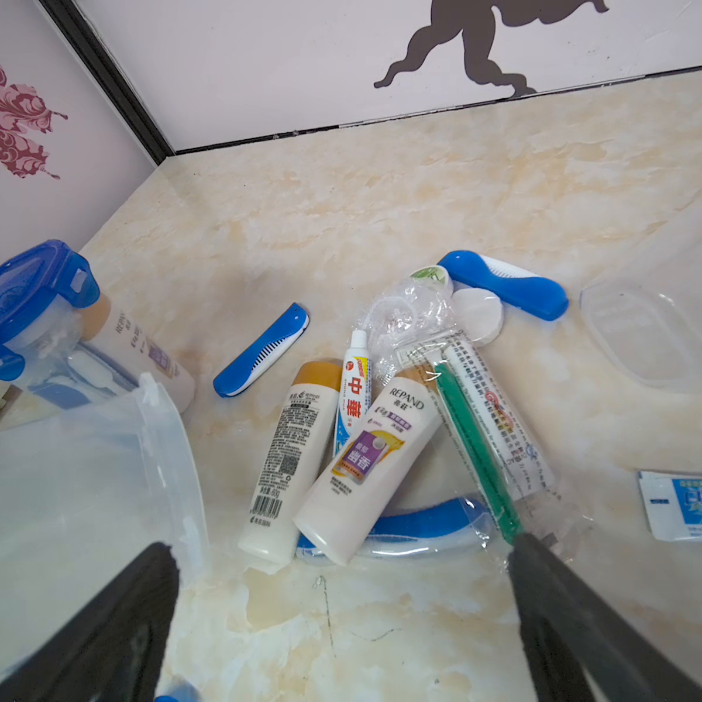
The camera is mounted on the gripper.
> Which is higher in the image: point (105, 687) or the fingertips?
The fingertips.
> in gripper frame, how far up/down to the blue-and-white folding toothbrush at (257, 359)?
0.075 meters down.
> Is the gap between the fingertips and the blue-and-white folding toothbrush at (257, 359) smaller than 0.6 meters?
Yes.
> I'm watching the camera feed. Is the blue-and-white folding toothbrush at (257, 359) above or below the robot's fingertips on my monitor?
Above.
